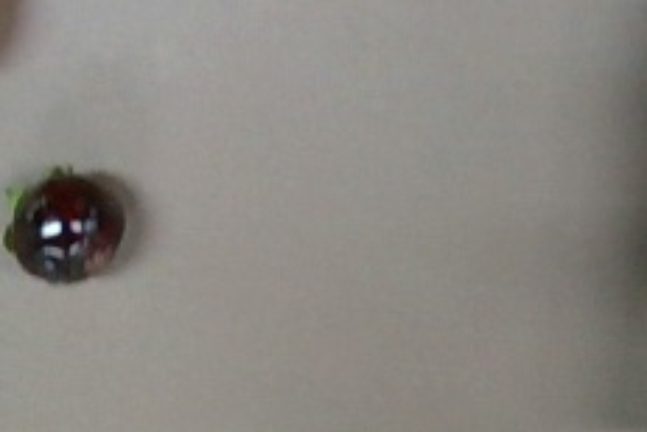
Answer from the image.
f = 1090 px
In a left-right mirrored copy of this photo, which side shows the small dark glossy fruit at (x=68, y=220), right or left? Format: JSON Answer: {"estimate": "right"}
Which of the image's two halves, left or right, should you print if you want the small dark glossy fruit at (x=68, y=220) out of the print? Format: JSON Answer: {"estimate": "right"}
